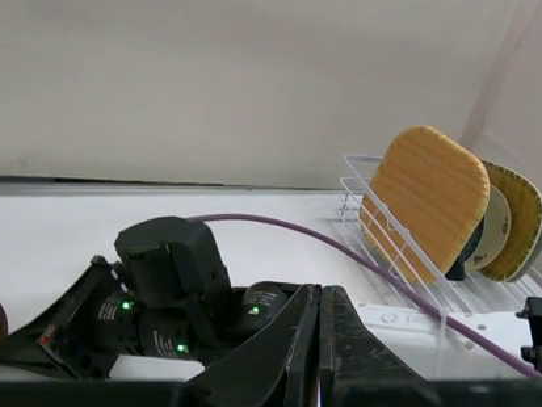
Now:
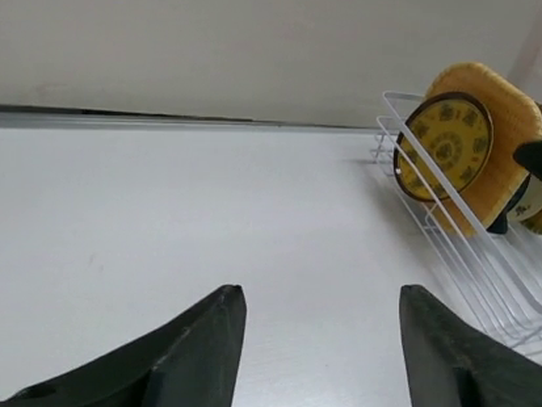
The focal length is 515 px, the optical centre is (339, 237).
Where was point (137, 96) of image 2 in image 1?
[114, 165]
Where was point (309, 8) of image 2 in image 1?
[274, 83]
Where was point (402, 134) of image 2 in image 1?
[365, 193]
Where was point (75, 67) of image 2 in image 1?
[57, 139]
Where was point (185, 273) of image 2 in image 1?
hidden
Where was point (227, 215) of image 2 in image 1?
hidden
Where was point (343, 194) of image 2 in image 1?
[311, 250]
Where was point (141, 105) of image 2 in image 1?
[118, 173]
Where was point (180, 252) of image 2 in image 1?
hidden
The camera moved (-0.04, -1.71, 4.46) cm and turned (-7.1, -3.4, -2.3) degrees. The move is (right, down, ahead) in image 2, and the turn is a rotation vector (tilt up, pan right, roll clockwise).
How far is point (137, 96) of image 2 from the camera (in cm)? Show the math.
In image 1: (114, 165)
Lens distortion: small
With the camera's turn undone = (114, 165) rotated by (7.1, 3.4, 2.3) degrees = (149, 92)
Parallax in x = 149 - 137 = 12 px
Pixels from centre = 149 - 339 = -190 px
Depth = (focal length * move right - pixels from centre * move ahead) / parallax = (515 * (-0.04) - (-190) * 4.46) / 12 = (-20.6 - (-847.4)) / 12 = 826.8 / 12 = 68.9 cm
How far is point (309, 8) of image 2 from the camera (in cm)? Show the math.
In image 1: (274, 83)
Lens distortion: small
With the camera's turn undone = (274, 83) rotated by (7.1, 3.4, 2.3) degrees = (310, 9)
Parallax in x = 310 - 309 = 1 px, too small to triangulate
Estimated depth ~ 71.5 cm
